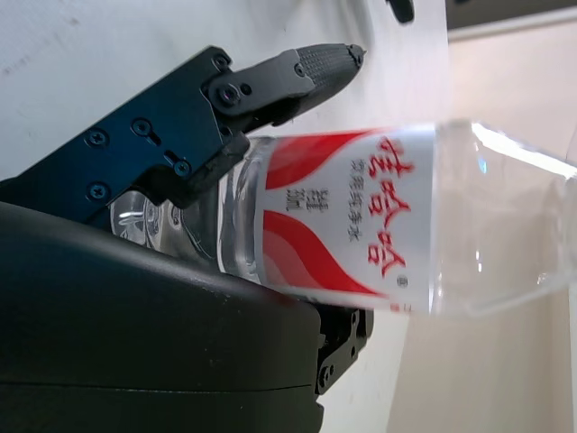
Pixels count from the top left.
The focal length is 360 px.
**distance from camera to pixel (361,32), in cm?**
31.9cm

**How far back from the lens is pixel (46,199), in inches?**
2.4in

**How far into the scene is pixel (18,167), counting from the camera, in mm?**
109mm

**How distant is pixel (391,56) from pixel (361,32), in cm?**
8.9cm

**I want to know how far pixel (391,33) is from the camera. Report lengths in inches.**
15.3in

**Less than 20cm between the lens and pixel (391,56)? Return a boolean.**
false

